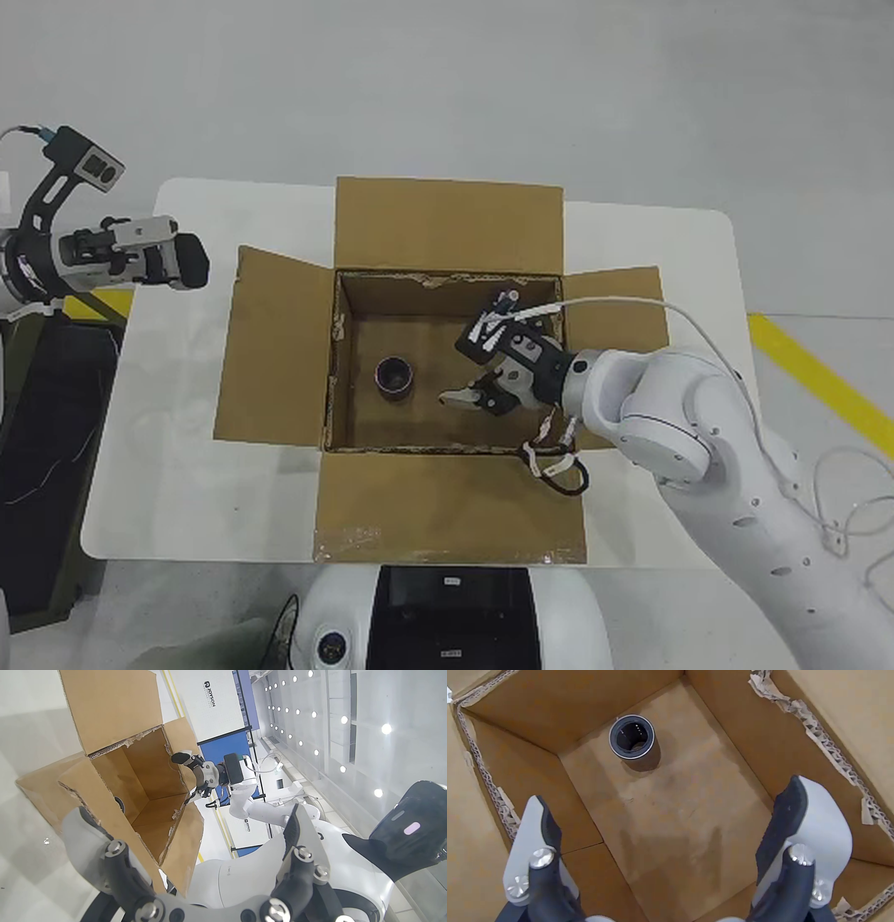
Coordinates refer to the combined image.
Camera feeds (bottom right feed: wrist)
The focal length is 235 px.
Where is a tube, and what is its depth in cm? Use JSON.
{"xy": [631, 738], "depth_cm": 28.6}
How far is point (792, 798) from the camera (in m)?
0.093
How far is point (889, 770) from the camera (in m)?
0.143
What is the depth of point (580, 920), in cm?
6.3
